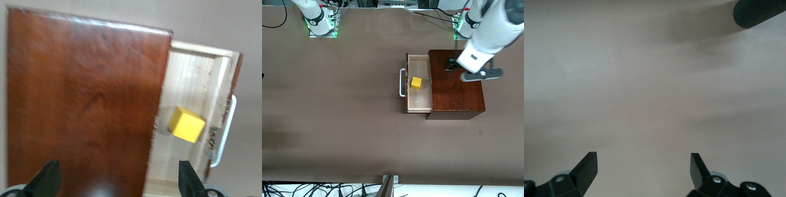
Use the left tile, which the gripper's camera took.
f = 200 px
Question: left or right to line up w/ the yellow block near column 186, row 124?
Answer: Right

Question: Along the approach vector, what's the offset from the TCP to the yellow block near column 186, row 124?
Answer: 226 millimetres

